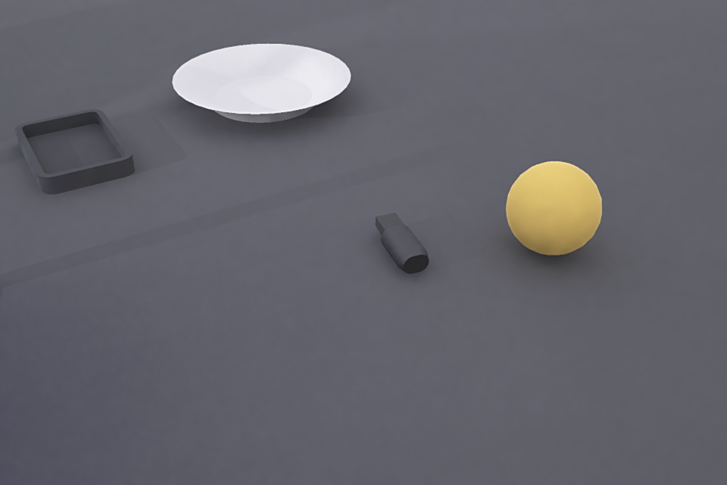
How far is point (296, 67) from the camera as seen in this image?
2.230 ft

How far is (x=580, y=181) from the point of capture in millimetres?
442

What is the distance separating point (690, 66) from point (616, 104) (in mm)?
122

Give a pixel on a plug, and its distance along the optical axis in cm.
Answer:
[401,244], 45.4 cm

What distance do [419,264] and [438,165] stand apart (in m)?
0.130

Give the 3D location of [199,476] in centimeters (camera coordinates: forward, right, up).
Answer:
(33.6, -6.9, -9.9)

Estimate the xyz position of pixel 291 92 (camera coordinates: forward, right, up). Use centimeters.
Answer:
(65.1, -5.9, 12.2)

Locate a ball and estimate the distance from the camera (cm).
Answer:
[553, 208], 43.7 cm

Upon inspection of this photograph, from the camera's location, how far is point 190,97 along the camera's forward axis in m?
0.607

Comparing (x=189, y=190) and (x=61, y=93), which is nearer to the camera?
(x=189, y=190)

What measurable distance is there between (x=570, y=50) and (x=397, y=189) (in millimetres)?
310

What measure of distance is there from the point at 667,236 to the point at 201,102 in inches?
13.71

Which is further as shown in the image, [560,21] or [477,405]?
[560,21]

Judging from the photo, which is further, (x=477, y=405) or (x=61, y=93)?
(x=61, y=93)

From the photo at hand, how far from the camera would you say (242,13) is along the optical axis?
0.824 metres

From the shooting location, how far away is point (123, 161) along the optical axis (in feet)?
1.761

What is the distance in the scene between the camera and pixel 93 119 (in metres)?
0.600

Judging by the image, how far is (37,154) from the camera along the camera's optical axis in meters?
0.562

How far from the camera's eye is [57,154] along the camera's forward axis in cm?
56.2
